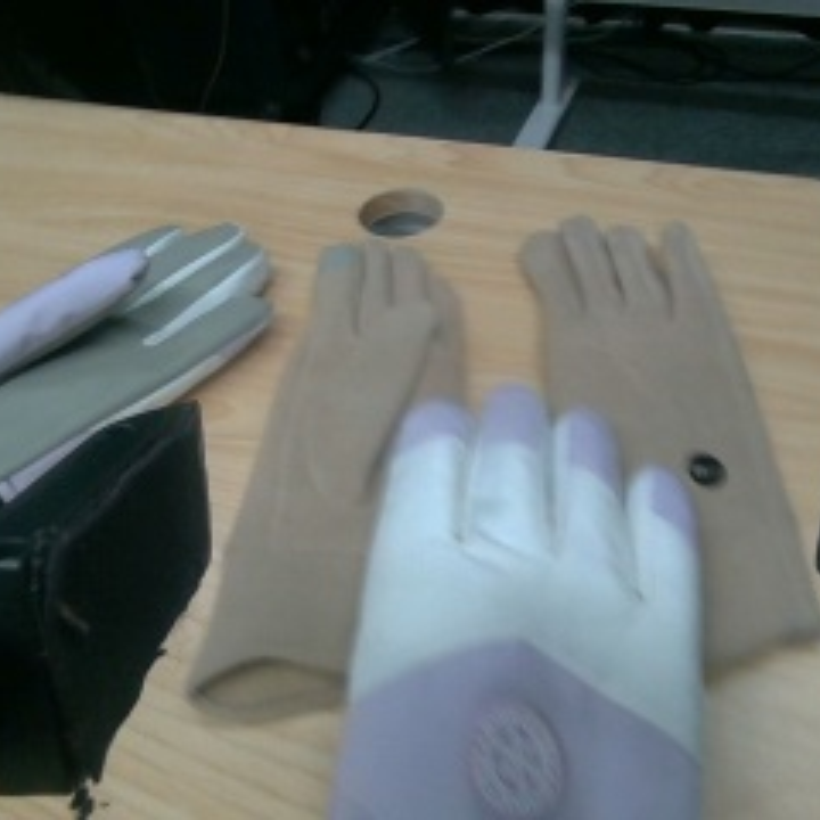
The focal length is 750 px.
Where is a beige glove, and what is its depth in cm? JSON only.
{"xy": [644, 360], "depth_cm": 31.6}
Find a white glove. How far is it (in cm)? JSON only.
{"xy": [527, 661], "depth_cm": 20.9}
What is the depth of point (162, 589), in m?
0.077
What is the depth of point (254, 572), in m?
0.272
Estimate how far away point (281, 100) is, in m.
1.646
